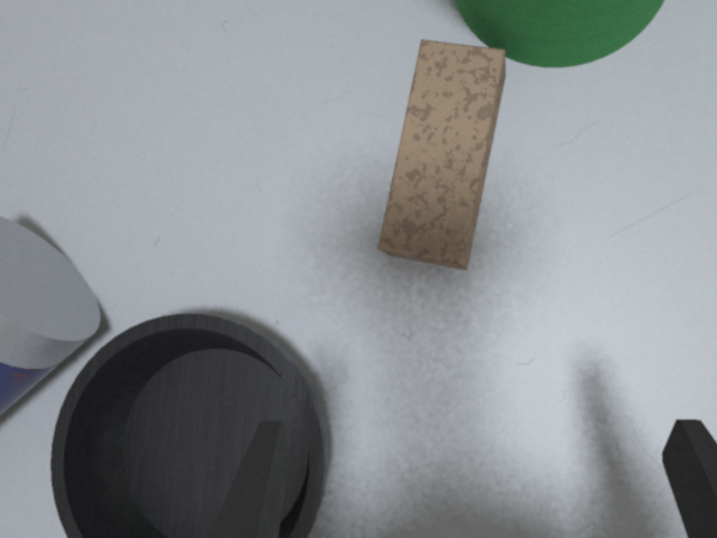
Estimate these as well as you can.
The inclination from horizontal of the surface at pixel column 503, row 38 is 87 degrees.
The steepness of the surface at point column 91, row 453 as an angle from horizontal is 69 degrees.
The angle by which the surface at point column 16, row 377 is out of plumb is 11 degrees.
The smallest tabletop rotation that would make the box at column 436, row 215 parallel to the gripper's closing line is 78 degrees.
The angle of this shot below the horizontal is 74 degrees.
